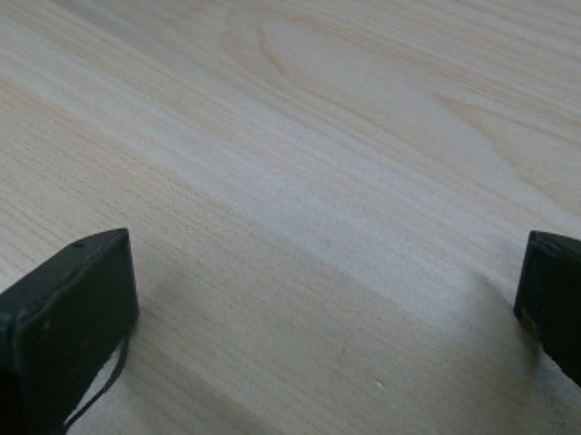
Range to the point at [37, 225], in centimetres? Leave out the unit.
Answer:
10.9
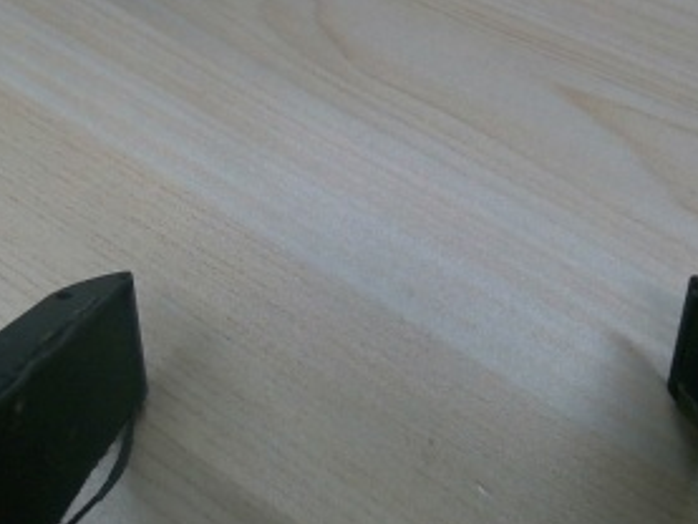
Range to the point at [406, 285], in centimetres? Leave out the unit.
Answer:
10.7
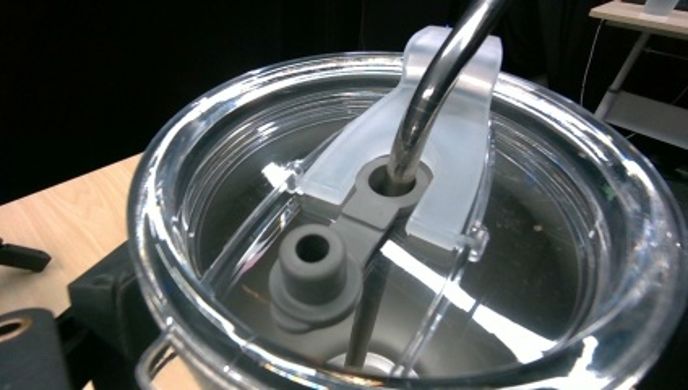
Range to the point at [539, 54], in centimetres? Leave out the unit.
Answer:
185.1
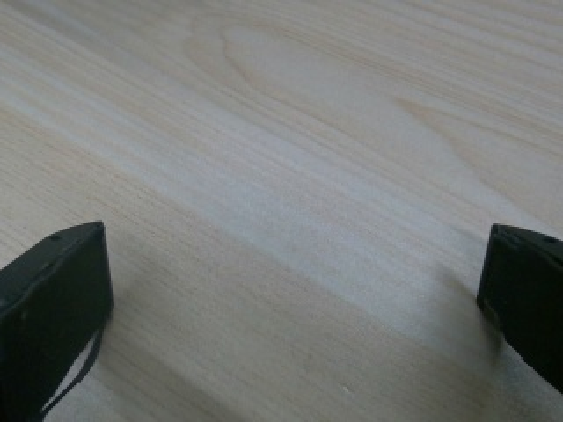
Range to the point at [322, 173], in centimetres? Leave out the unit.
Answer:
11.7
